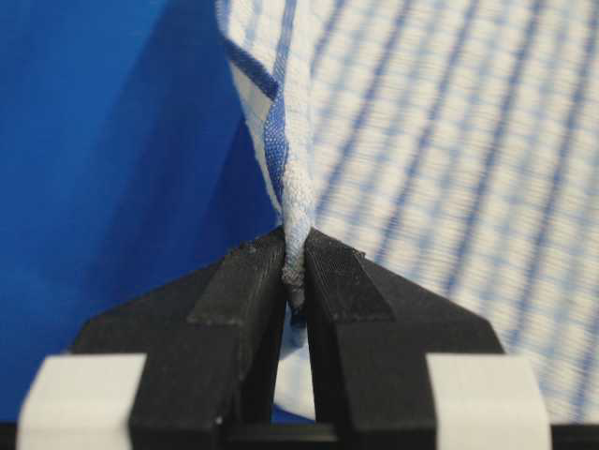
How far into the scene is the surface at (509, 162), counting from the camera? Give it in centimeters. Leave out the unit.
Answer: 23.1
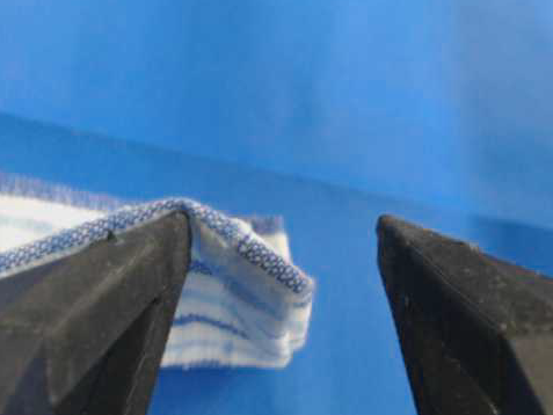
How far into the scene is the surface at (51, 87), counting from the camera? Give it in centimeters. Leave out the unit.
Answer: 27.2
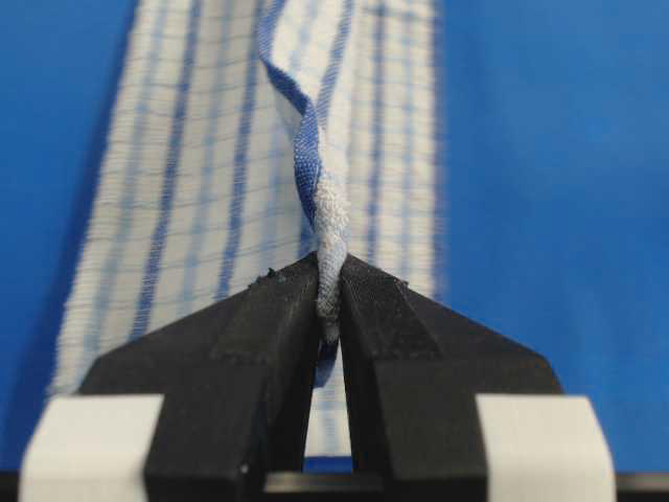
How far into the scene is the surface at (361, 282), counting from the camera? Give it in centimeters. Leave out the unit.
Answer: 13.1
